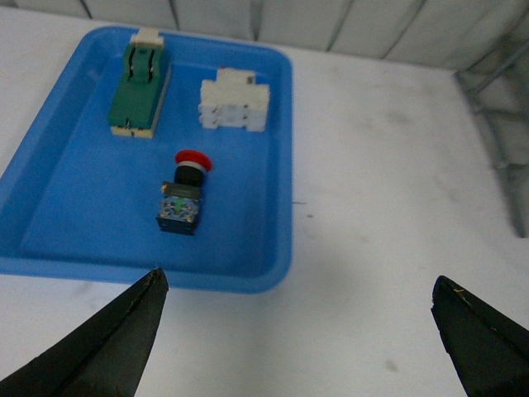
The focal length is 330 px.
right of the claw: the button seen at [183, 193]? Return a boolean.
False
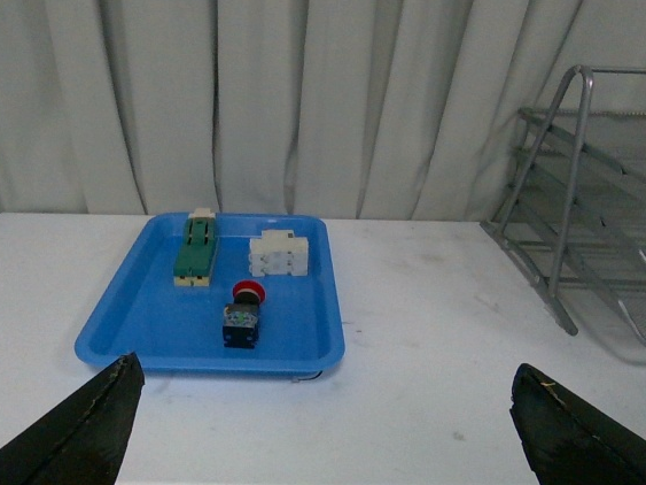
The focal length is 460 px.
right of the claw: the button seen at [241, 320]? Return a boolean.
False
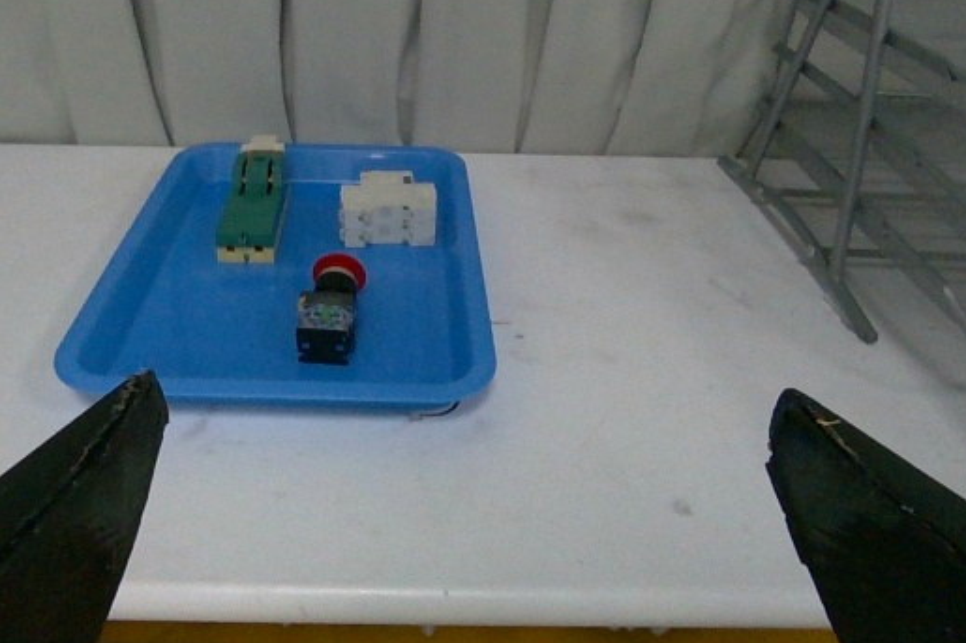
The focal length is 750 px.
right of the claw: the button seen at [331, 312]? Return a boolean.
False
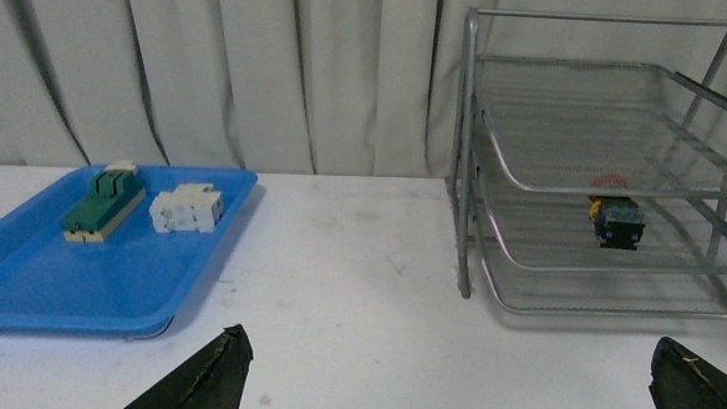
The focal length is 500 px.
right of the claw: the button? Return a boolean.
True
